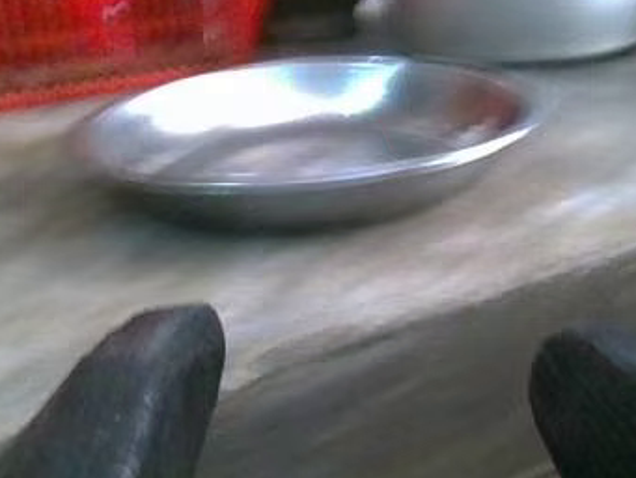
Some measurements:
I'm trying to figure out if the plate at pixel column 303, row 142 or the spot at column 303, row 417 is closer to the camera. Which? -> The spot at column 303, row 417, I think.
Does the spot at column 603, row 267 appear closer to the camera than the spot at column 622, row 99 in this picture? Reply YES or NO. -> YES
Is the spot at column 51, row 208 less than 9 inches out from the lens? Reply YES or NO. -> NO
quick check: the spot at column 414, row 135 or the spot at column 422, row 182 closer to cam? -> Should be the spot at column 422, row 182.
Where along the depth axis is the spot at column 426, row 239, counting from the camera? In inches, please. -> Its depth is about 10.0 inches.
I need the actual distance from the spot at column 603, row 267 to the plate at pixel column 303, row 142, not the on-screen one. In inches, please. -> Estimated: 6.1 inches.
